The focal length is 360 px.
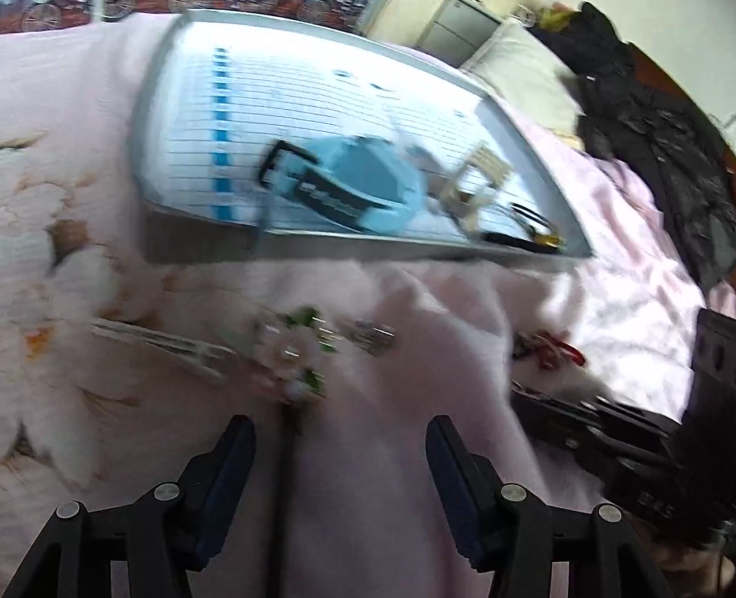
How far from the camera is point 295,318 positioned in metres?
0.138

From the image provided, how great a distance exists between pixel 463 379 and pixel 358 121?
203mm

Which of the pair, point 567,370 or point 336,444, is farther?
point 567,370

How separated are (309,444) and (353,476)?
0.019m

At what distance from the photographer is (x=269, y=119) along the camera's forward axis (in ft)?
0.653

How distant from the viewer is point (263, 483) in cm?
9.9

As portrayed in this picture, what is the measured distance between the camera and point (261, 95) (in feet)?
0.684

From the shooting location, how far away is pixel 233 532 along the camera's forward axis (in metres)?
0.085

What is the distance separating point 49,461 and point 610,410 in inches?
9.50

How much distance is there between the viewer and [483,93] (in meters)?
0.371

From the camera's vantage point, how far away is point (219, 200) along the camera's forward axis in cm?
15.7

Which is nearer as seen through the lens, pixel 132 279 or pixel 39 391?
pixel 39 391

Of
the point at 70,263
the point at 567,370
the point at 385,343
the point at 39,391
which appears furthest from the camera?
the point at 567,370

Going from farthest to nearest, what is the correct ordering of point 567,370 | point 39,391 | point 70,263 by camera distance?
point 567,370 > point 70,263 > point 39,391

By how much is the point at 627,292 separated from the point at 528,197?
16.2 cm

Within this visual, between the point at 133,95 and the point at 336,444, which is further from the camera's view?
the point at 133,95

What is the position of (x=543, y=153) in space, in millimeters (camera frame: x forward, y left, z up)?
(414, -241, 202)

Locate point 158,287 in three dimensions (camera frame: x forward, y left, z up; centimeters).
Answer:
(12.2, 8.2, 0.6)

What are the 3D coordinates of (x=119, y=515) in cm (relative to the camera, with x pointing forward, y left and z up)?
(5.5, 5.6, -4.9)

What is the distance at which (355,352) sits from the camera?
145 mm

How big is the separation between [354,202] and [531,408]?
128 millimetres

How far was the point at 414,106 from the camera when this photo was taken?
1.007 feet

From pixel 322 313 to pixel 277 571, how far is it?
0.101m
